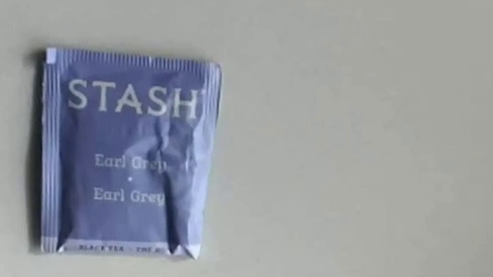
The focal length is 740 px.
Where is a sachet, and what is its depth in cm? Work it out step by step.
Pixel: (127, 156)
Edges: (119, 253), (132, 54)
Apparent size = sqrt((132 - 119)^2 + (253 - 54)^2) = 199 px
True size: about 7.6 cm
Depth = focal length * true size / apparent size = 740 * 7.6 / 199 = 28.3 cm
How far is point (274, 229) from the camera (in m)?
0.30
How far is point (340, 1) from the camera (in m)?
0.28
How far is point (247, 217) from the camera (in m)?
0.30
